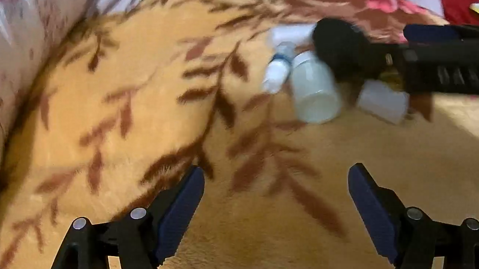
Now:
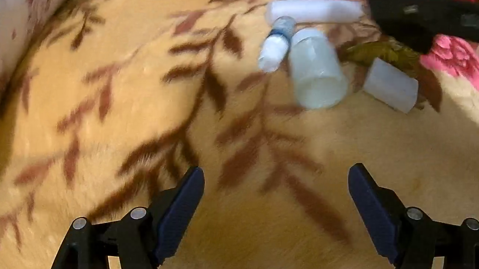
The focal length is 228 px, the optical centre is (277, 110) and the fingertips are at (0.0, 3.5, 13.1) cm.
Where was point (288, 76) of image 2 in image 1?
[290, 96]
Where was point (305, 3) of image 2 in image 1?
[303, 28]
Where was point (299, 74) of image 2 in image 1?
[299, 94]
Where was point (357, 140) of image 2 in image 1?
[353, 149]
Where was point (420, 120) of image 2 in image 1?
[412, 130]
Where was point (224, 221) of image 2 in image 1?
[233, 221]
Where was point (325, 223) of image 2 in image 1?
[326, 224]
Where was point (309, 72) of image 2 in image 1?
[309, 92]
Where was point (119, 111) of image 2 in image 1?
[139, 128]
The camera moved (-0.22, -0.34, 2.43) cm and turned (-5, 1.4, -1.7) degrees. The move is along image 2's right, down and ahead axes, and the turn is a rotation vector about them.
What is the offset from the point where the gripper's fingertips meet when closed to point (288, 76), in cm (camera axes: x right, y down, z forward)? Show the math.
Match in image 1: (290, 96)
Lens distortion: small
Without the rotation = (290, 96) rotated by (5, -1.4, 1.7) degrees = (285, 76)
Parallax in x = 285 - 288 = -3 px, too small to triangulate
Depth ≈ 19.8 cm
Right of the camera = (x - centre x) × depth / focal length = (288 - 277) × 19.8 / 228 = 1.0 cm
Down from the camera = (y - centre y) × depth / focal length = (76 - 110) × 19.8 / 228 = -3.0 cm
Offset = (right, down, depth) - fingertips = (1.0, -3.0, 19.8) - (0.0, 3.5, 13.1) = (1.0, -6.5, 6.7) cm
Between the fingers? no
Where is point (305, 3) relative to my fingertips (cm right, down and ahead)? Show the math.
Match in image 1: (303, 28)
Lens distortion: small
Without the rotation = (303, 28) rotated by (5, -1.4, 1.7) degrees = (301, 6)
Parallax in x = 301 - 305 = -4 px, too small to triangulate
Depth ≈ 22.7 cm
Right of the camera ≈ 3.0 cm
Down from the camera ≈ -11.7 cm
Offset = (right, down, depth) - fingertips = (3.0, -11.7, 22.7) - (0.0, 3.5, 13.1) = (3.0, -15.2, 9.6) cm
Between the fingers? no
